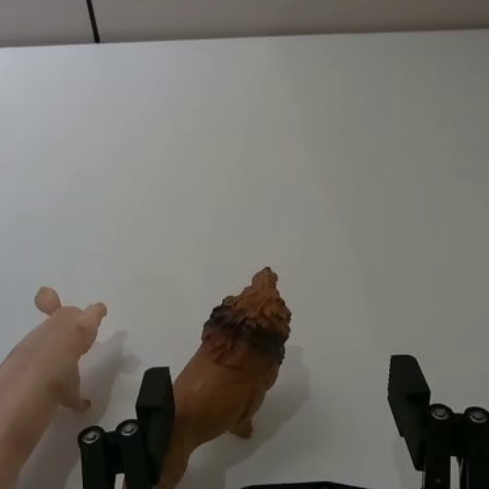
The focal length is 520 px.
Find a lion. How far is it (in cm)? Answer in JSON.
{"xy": [230, 377], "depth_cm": 18.6}
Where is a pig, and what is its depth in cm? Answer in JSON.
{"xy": [12, 422], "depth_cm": 18.1}
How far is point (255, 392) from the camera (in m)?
0.194
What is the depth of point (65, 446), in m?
0.222
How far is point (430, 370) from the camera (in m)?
0.257
